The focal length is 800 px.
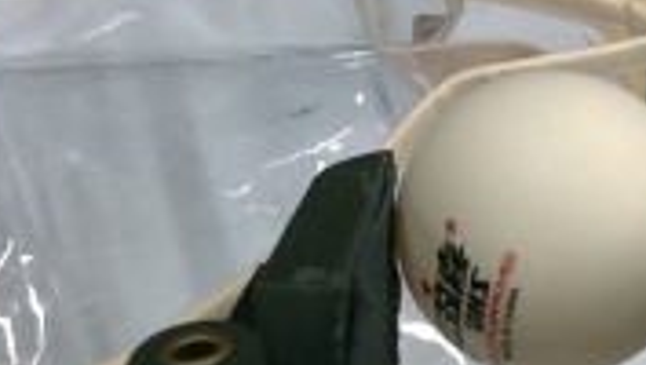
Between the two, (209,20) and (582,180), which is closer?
(582,180)

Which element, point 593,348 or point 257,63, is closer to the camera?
point 593,348

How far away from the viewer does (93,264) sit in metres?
0.351

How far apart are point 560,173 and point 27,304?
0.295 meters

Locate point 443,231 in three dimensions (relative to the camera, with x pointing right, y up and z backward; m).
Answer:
(0.013, -0.005, -0.087)

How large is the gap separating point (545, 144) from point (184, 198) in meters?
0.301

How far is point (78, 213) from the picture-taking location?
0.363 metres

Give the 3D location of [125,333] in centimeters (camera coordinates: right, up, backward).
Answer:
(-7.5, -6.0, -33.7)

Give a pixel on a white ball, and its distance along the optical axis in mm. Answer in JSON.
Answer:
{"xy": [552, 224], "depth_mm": 81}

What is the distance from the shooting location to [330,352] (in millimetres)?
73

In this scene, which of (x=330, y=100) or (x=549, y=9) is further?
(x=330, y=100)

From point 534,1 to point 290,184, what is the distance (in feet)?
0.639

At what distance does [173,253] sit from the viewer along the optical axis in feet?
1.175

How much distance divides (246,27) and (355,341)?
14.50 inches

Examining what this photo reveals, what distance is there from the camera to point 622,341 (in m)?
0.085

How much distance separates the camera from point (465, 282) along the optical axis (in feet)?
0.281

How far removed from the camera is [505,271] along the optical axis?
8.3 cm

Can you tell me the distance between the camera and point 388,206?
94 mm
